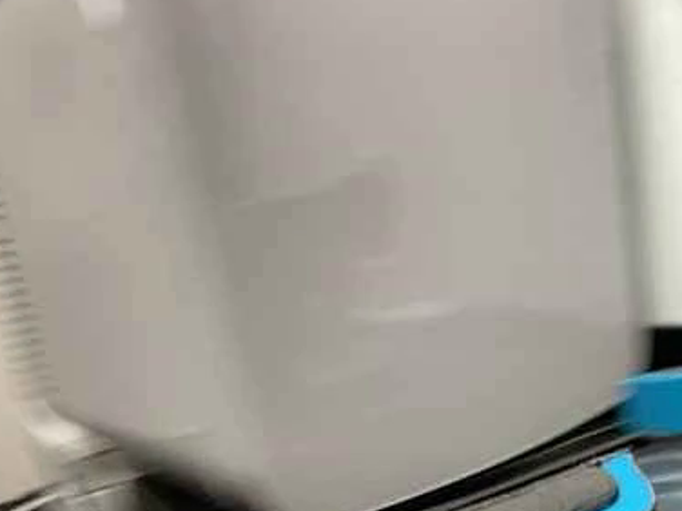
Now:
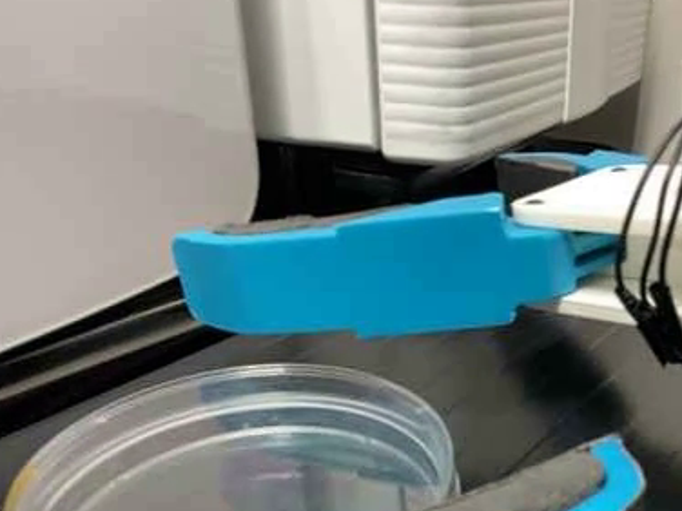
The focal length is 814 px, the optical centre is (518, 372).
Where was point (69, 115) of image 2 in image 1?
[548, 315]
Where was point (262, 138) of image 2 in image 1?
[634, 325]
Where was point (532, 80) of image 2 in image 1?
out of view
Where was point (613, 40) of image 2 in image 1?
out of view
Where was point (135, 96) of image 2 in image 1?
[579, 302]
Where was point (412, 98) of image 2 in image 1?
out of view
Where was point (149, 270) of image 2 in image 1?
[579, 410]
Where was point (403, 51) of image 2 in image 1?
out of view
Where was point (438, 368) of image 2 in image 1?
out of view
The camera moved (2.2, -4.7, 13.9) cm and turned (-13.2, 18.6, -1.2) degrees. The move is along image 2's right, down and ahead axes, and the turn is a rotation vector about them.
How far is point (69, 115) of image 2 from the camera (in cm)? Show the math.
In image 1: (548, 315)
Lens distortion: small
With the camera's turn undone = (548, 315) rotated by (13.2, -18.6, 1.2) degrees = (274, 109)
Parallax in x = 274 - 69 = 205 px
Pixels from centre = 274 - 518 = -244 px
Depth = (focal length * move right - pixels from centre * move ahead) / parallax = (814 * 2.2 - (-244) * 13.9) / 205 = (1790.8 - (-3391.6)) / 205 = 5182.4 / 205 = 25.3 cm
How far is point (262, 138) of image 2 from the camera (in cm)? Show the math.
In image 1: (634, 325)
Lens distortion: small
With the camera's turn undone = (634, 325) rotated by (13.2, -18.6, 1.2) degrees = (368, 128)
Parallax in x = 368 - 262 = 106 px
Pixels from centre = 368 - 518 = -150 px
Depth = (focal length * move right - pixels from centre * move ahead) / parallax = (814 * 2.2 - (-150) * 13.9) / 106 = (1790.8 - (-2085)) / 106 = 3875.8 / 106 = 36.6 cm
